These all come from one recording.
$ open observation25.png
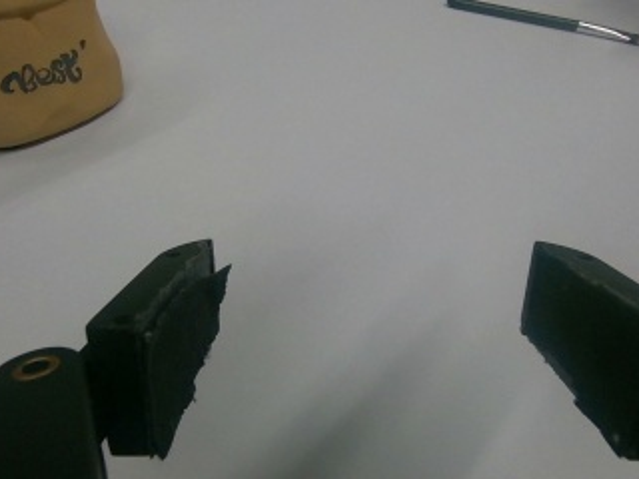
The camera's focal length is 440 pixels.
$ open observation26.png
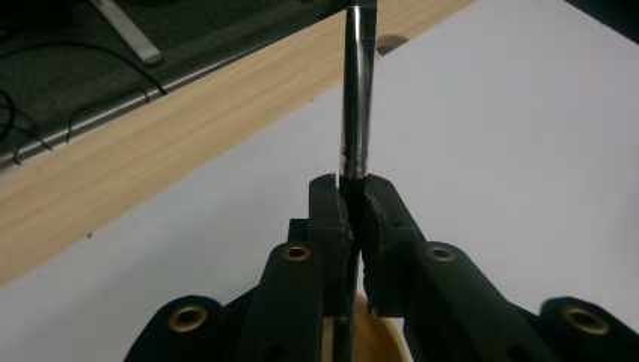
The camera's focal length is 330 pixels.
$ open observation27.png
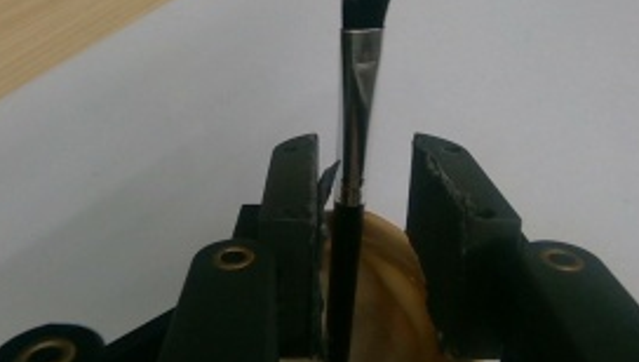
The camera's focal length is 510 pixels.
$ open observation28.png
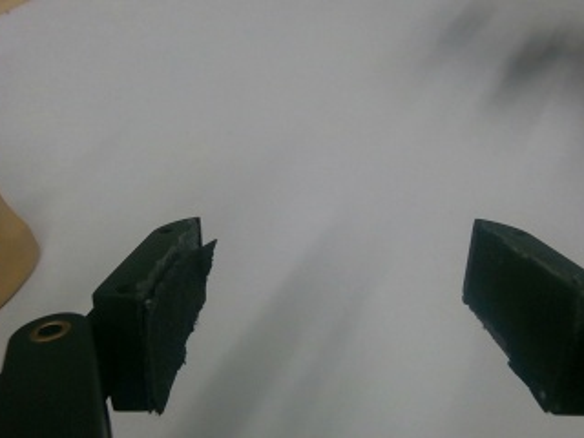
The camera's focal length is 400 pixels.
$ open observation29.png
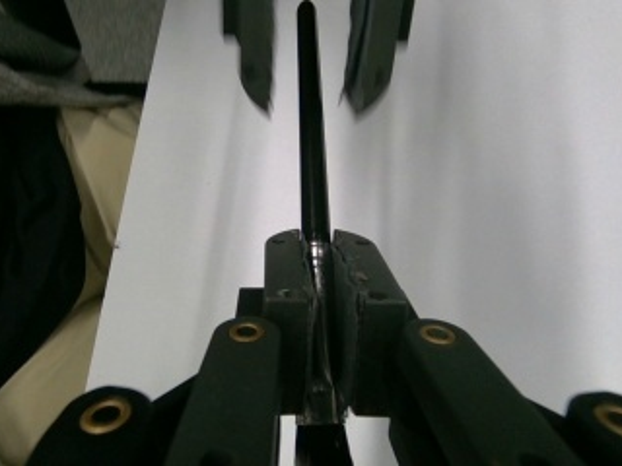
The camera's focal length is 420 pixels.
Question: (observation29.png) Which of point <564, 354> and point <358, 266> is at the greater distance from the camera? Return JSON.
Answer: {"answer": "point <564, 354>"}

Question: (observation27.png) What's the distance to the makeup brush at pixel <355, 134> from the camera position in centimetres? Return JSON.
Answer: {"answer_cm": 8.8}

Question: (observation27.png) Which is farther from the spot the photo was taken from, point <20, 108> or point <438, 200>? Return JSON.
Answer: {"answer": "point <20, 108>"}

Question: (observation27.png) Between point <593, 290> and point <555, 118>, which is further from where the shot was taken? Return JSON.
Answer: {"answer": "point <555, 118>"}

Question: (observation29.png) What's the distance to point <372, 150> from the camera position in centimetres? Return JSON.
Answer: {"answer_cm": 23.7}

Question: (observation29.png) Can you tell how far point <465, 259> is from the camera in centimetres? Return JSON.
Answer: {"answer_cm": 22.2}

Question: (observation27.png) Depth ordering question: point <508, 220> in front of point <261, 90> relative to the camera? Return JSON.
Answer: {"answer": true}

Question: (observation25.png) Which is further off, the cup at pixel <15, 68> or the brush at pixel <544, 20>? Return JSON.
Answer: {"answer": "brush"}

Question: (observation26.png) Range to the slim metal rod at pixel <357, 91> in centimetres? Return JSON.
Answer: {"answer_cm": 9.0}

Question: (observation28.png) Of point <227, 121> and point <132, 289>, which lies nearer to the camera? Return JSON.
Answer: {"answer": "point <132, 289>"}

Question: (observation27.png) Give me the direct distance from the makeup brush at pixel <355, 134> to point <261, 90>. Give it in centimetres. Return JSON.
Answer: {"answer_cm": 14.2}

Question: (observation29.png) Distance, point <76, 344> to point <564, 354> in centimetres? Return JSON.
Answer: {"answer_cm": 30.6}

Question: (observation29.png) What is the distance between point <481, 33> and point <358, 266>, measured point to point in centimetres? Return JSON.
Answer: {"answer_cm": 23.0}

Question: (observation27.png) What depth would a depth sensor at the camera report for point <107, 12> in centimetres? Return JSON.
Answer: {"answer_cm": 25.3}

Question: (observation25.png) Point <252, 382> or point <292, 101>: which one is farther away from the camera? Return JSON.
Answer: {"answer": "point <292, 101>"}

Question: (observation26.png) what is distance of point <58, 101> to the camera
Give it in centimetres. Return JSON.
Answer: {"answer_cm": 103.6}

